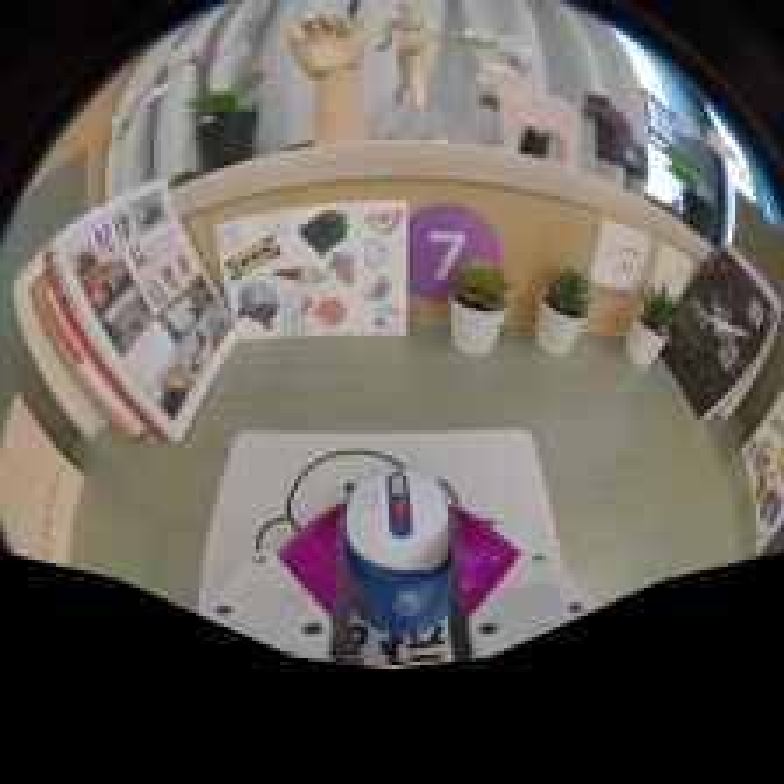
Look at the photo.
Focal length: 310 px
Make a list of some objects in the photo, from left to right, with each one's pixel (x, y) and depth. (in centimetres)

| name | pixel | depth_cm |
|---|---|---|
| white sticker sheet | [316, 271] | 29.9 |
| purple round sign | [449, 236] | 28.0 |
| small potted succulent | [481, 288] | 27.6 |
| white mouse pad | [495, 477] | 21.8 |
| small potted succulent | [565, 302] | 28.2 |
| white wall socket | [621, 253] | 26.3 |

